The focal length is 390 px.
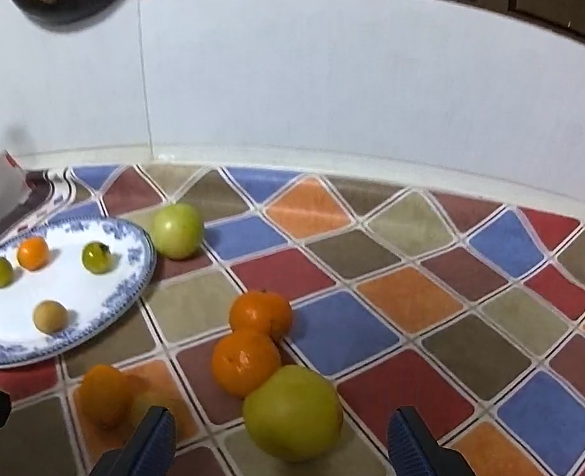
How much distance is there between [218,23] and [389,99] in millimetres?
195

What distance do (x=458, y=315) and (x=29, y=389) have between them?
0.329m

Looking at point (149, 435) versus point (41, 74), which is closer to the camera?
point (149, 435)

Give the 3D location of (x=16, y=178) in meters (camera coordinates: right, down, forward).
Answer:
(-0.379, -0.099, 0.449)

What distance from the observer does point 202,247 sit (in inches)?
14.37

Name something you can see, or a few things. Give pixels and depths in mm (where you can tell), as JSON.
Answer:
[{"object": "large yellow-green fruit", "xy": [293, 420], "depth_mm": 169}, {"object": "diamond-patterned mat", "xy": [403, 300], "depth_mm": 307}, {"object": "small yellowish fruit", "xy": [151, 399]}]

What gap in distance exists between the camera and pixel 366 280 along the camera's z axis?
12.92 inches

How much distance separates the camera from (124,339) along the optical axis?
0.851 ft

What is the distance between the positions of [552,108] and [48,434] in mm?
533

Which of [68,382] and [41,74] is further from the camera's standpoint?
[41,74]

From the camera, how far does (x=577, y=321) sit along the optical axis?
0.288 meters

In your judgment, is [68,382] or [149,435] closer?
[149,435]

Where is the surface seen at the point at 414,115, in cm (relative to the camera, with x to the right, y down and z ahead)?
(12.7, -13.2, 39.0)

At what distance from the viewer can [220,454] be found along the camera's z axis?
18.8 centimetres

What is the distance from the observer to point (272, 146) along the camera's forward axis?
0.438 meters

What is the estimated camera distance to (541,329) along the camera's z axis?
279mm

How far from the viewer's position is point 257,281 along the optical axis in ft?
1.061

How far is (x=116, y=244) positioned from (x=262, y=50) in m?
0.246
